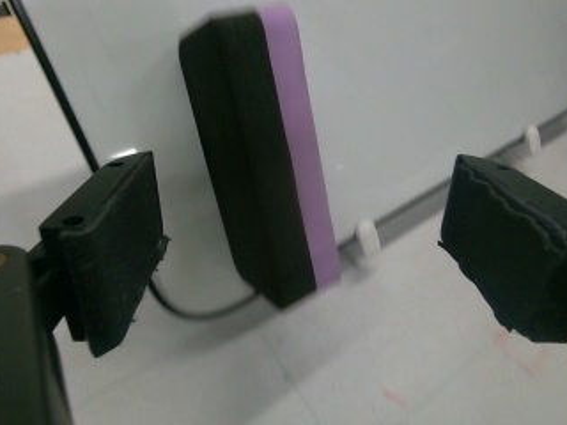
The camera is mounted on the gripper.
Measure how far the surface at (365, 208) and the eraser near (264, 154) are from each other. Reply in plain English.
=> As the crow flies, the surface at (365, 208) to the eraser near (264, 154) is 10.2 cm.
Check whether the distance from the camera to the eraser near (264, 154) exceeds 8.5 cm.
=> yes
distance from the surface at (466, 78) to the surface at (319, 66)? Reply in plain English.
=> The actual distance between the surface at (466, 78) and the surface at (319, 66) is close to 11.5 cm.
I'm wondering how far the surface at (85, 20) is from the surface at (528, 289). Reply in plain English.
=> The vector from the surface at (528, 289) to the surface at (85, 20) has a length of 15.9 cm.
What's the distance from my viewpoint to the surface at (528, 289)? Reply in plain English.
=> The distance between the camera and the surface at (528, 289) comes out to 7.7 cm.
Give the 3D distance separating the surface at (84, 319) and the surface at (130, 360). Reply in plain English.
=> Measured in 3D, the distance from the surface at (84, 319) to the surface at (130, 360) is 13.8 cm.
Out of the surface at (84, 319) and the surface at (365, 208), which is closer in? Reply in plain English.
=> The surface at (84, 319) and the surface at (365, 208) differ in depth, and the closer of them is the surface at (84, 319).
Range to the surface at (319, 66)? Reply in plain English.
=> The distance between the camera and the surface at (319, 66) comes out to 19.0 cm.
